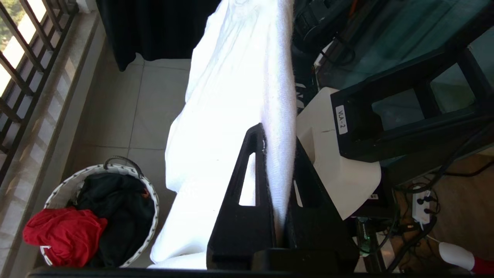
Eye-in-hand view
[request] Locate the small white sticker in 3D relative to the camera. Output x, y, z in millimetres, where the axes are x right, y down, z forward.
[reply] (117, -42, 312)
